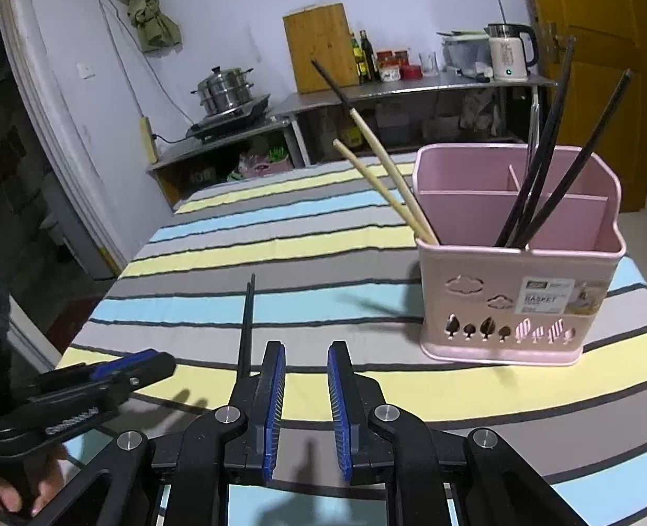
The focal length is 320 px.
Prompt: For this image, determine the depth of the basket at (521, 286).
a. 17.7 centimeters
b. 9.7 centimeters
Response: a

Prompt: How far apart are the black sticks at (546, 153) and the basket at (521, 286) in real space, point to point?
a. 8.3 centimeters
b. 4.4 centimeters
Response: a

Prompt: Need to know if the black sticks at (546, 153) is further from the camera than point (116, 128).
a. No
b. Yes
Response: a

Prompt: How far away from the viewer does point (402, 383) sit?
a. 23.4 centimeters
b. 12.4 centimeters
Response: a

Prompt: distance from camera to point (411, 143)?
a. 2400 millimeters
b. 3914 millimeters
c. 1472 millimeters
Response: c

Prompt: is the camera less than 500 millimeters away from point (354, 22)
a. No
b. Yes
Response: a

